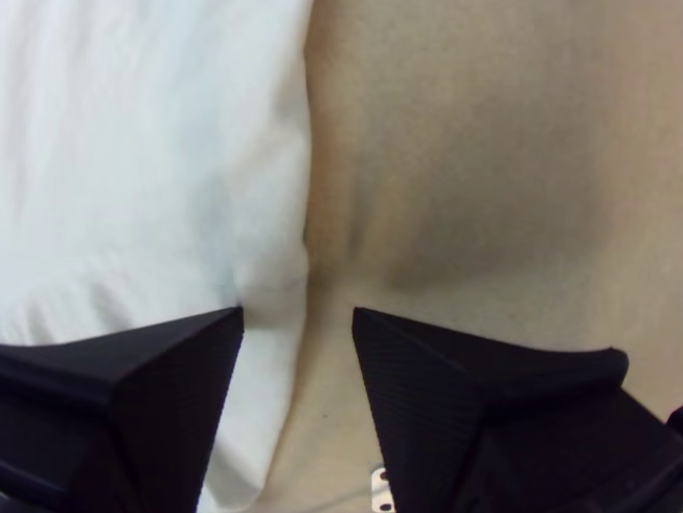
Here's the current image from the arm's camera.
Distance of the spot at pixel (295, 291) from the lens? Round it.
around 5 in
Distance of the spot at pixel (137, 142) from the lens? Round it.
around 4 in
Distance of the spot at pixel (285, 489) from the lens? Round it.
around 7 in
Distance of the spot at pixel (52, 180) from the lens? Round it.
around 4 in
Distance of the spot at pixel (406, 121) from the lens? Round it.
around 4 in
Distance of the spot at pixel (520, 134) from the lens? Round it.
around 4 in
